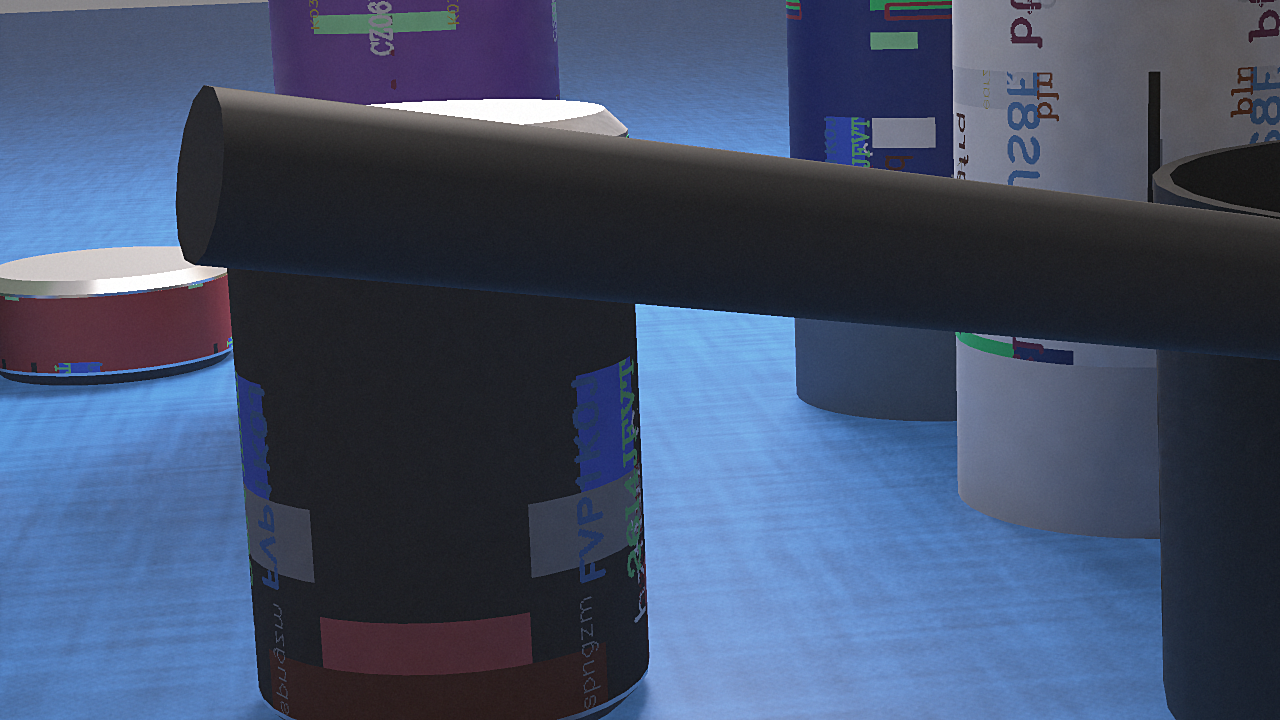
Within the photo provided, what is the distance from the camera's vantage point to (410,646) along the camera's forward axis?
0.382 metres

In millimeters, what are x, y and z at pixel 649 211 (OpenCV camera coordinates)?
(1, -19, 282)

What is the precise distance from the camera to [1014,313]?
0.311m

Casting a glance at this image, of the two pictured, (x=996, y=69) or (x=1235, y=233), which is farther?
(x=996, y=69)

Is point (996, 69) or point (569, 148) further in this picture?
point (996, 69)

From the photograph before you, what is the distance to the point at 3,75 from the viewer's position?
2511 mm

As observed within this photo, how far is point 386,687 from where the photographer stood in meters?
0.384

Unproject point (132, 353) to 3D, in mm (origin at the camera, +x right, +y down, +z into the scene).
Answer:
(-167, -2, 726)

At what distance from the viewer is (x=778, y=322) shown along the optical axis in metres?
0.793

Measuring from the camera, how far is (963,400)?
21.18 inches

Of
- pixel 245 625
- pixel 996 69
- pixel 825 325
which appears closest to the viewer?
pixel 245 625

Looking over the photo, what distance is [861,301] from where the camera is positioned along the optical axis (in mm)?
300

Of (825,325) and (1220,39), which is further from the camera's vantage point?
(825,325)

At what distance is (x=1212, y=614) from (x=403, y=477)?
138 millimetres

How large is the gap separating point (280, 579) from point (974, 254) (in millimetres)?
151

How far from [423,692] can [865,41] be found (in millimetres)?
292

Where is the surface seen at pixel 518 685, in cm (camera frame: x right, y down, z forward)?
(-2.1, 5.7, 38.6)

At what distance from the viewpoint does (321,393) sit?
0.377 metres

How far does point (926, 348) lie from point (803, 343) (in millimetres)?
45

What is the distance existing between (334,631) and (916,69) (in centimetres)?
29.0

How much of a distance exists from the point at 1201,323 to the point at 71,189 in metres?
1.081

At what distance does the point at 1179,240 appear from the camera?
320 millimetres

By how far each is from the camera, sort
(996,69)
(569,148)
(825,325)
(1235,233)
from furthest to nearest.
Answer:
(825,325), (996,69), (1235,233), (569,148)
